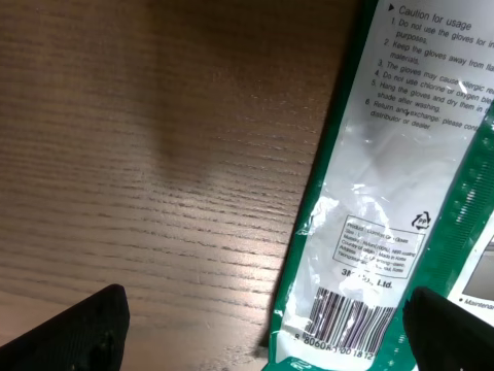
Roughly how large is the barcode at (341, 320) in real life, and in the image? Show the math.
Real span: about 3.4 cm
Edges: (311, 312), (383, 333)
Apparent span = sqrt((383 - 311)^2 + (333 - 312)^2) = 75 px
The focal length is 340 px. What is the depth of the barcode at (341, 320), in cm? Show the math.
Distance from the camera = focal length * real span / apparent span = 340 * 3.4 / 75 = 15.4 cm
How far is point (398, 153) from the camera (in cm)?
12.6
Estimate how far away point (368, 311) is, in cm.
14.9
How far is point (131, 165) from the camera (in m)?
0.137
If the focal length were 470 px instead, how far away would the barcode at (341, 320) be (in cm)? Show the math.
Distance from the camera = focal length * real span / apparent span = 470 * 3.4 / 75 = 21.3 cm
